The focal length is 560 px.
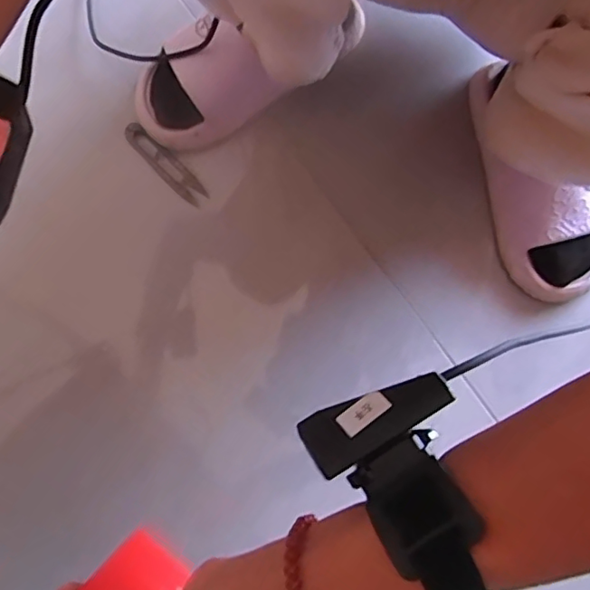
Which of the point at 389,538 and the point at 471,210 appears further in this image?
the point at 471,210

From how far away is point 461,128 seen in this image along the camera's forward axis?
1.822 ft

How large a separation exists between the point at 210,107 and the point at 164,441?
0.446 metres

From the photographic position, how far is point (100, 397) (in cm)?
77.9

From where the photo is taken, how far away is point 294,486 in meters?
0.661

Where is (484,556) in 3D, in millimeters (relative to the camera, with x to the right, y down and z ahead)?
(70, 97, 208)

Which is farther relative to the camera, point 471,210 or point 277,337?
point 277,337

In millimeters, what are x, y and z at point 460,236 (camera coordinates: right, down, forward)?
(160, -57, 545)

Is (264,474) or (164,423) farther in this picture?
(164,423)

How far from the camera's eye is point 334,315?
32.24 inches

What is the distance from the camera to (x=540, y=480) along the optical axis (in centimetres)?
20.2

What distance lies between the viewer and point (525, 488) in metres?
0.205

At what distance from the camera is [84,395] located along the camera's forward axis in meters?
0.774

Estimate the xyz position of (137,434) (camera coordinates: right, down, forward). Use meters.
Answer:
(-0.212, 0.188, 0.754)

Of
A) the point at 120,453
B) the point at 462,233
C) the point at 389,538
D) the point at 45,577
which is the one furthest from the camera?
the point at 120,453

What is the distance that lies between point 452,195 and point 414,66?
5.65 inches

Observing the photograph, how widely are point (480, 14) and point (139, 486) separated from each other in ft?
2.064

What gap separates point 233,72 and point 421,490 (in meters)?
0.404

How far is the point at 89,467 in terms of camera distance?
71.8cm

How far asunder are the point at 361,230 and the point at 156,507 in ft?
1.383

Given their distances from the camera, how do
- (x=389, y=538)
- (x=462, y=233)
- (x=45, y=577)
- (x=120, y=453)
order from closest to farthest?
(x=389, y=538), (x=462, y=233), (x=45, y=577), (x=120, y=453)

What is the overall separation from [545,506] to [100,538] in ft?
1.938

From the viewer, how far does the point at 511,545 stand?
0.203m
